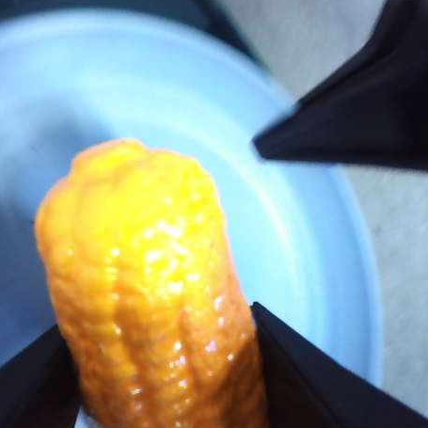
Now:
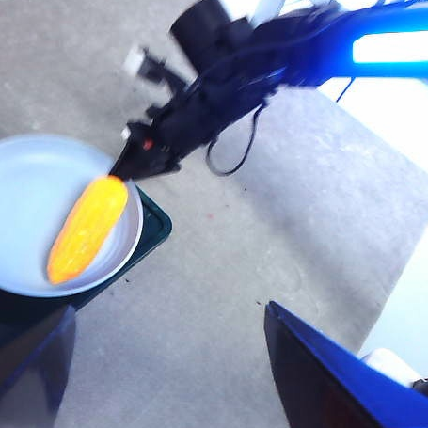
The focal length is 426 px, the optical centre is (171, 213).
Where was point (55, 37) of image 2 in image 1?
out of view
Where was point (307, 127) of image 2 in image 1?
out of view
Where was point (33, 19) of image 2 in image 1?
out of view
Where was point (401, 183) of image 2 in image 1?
out of view
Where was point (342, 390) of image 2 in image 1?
on the gripper
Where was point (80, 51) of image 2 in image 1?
out of view
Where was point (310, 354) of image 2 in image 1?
on the gripper
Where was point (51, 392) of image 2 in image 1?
on the gripper
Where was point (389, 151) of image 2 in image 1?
out of view
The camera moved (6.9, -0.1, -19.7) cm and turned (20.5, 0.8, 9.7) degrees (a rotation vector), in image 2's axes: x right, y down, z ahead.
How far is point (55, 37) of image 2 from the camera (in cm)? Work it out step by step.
Same point in image 1: out of view, so can't triangulate
Estimated depth ~ 74.1 cm
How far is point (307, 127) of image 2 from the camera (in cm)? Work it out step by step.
Same point in image 1: out of view, so can't triangulate
Estimated depth ~ 81.2 cm
